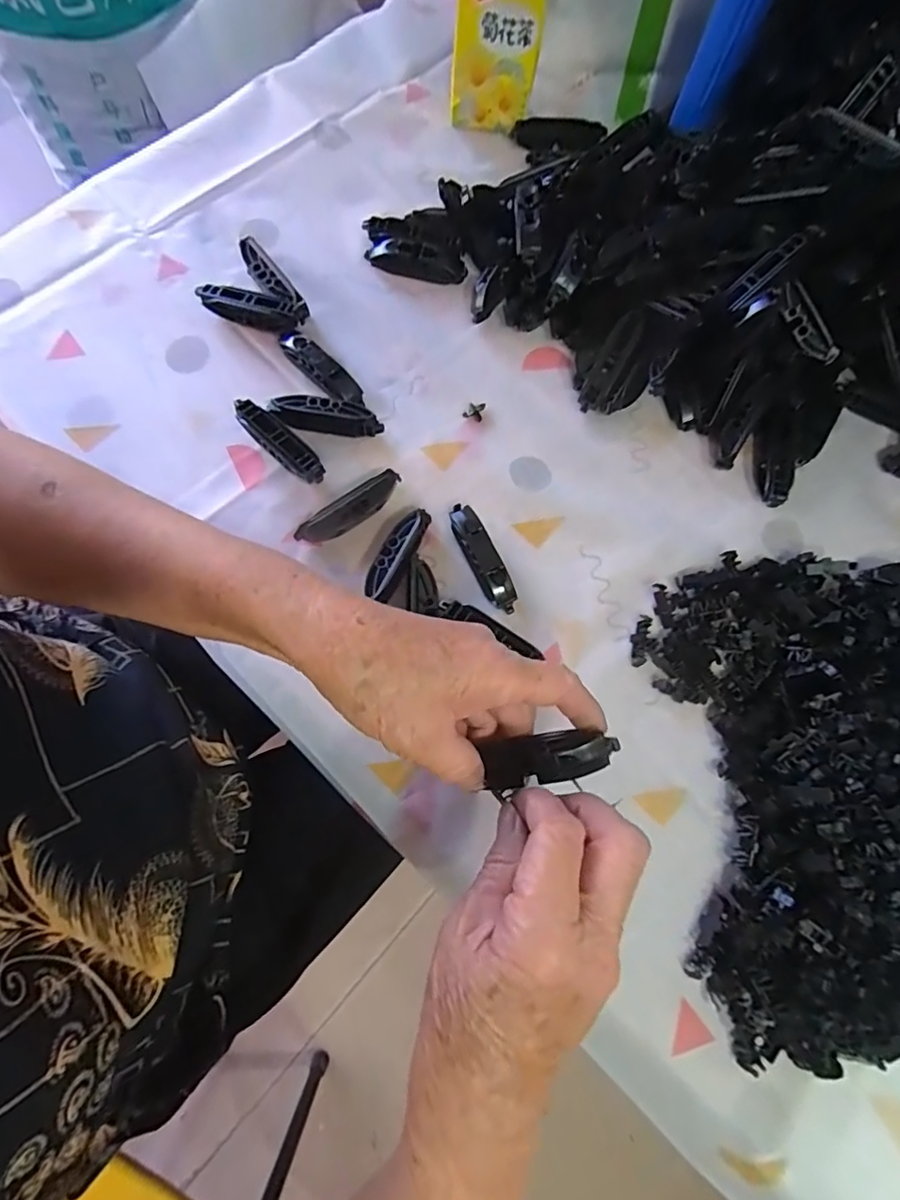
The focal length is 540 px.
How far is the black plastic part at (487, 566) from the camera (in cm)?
37.3
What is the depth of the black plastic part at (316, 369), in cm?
40.3
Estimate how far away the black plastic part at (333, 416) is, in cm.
39.5
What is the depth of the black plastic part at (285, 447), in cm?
38.4
